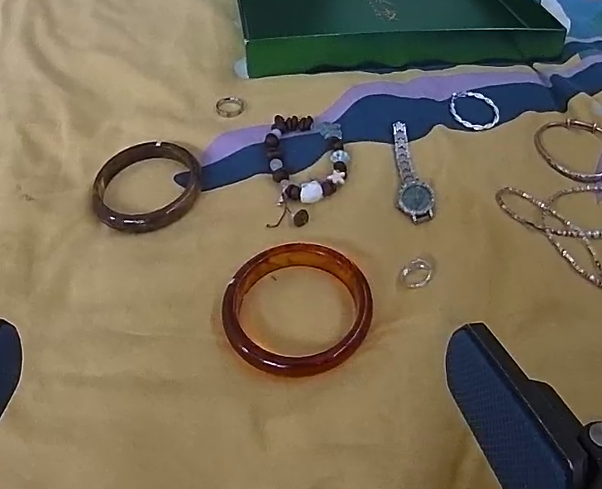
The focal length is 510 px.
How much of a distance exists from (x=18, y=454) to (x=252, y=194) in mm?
205

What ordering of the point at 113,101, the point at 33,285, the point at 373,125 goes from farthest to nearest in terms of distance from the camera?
the point at 113,101
the point at 373,125
the point at 33,285

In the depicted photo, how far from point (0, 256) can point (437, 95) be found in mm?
335

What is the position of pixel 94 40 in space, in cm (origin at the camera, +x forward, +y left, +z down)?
(43.8, 19.9, -19.6)

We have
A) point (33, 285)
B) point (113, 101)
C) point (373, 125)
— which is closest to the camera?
point (33, 285)

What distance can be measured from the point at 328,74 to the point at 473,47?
0.438 feet

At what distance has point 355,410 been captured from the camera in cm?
22.9

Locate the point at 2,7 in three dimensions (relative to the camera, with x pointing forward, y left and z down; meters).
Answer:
(0.502, 0.368, -0.287)

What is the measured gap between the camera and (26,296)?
0.260 meters

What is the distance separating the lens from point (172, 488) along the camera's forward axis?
0.204 meters

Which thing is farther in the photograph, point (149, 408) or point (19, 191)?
point (19, 191)

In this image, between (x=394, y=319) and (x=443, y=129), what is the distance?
16.1cm

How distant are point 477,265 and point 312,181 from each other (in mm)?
113

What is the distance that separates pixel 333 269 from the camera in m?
0.278

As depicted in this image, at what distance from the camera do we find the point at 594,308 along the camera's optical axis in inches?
10.04

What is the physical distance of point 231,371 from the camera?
0.242 metres

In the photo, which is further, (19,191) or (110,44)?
(110,44)

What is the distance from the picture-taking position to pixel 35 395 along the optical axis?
223mm

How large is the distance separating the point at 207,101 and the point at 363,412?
25.9 cm

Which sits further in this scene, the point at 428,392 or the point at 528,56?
the point at 528,56

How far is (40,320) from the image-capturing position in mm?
251

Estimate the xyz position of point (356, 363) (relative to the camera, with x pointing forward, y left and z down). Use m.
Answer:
(0.246, -0.028, 0.059)

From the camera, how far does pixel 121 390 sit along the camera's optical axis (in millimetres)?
231
